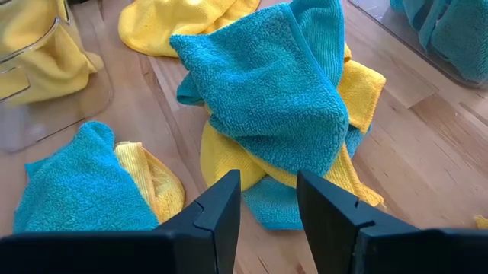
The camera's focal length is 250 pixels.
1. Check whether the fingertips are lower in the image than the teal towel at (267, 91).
Yes.
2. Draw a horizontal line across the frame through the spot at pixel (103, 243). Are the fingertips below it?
No.
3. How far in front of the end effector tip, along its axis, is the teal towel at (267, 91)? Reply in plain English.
About 3.6 inches.
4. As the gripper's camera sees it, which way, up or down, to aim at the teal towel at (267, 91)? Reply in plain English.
Up.
